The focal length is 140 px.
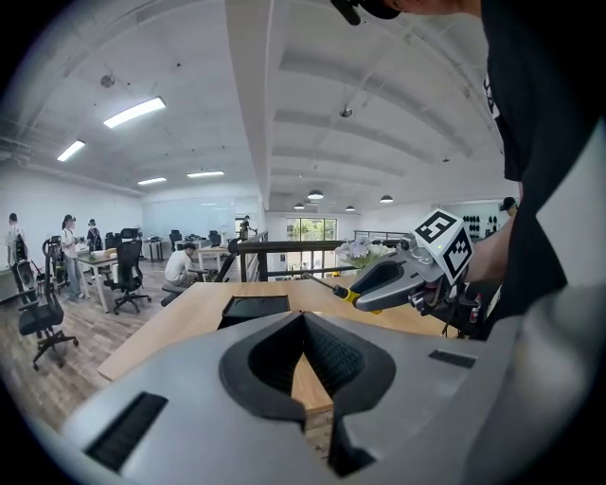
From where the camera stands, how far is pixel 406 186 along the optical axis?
16.934ft

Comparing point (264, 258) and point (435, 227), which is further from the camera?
point (264, 258)

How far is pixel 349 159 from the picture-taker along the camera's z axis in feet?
14.685

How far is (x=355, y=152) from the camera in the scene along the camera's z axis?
4.064m

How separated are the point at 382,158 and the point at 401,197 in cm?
221.1

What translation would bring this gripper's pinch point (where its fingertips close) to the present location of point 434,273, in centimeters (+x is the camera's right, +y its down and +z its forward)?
(16.6, -1.3, 3.8)

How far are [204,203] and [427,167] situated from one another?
8.752m

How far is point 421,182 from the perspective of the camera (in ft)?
15.025

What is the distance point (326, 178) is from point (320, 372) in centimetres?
618.7

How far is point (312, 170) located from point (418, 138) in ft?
12.288

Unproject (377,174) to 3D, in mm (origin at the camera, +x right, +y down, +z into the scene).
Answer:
(3089, -2822, 5225)

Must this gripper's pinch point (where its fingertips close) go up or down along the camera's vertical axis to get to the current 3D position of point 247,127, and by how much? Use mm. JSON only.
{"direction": "up", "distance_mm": 1241}

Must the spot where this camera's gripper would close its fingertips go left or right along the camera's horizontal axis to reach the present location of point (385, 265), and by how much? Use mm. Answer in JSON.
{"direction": "right", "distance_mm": 132}

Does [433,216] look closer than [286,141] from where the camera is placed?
Yes

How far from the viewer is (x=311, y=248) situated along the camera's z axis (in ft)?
3.541

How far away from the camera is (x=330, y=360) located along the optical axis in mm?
68

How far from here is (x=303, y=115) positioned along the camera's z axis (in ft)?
8.839

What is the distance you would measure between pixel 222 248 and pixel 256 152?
176.9 centimetres

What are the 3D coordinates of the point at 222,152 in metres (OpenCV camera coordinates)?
(-2.638, -2.933, 3.859)

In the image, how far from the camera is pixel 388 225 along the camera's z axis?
20.307 ft

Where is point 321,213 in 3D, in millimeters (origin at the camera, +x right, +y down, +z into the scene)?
(927, -1452, 7019)

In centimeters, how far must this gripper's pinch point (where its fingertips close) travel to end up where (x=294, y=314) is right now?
1.8

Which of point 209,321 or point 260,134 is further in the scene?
point 260,134

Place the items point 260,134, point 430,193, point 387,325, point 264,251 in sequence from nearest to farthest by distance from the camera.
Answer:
1. point 387,325
2. point 264,251
3. point 260,134
4. point 430,193

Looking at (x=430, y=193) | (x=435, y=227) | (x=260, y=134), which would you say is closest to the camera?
(x=435, y=227)

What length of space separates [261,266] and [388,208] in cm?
715.3

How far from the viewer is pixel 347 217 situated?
727.4cm
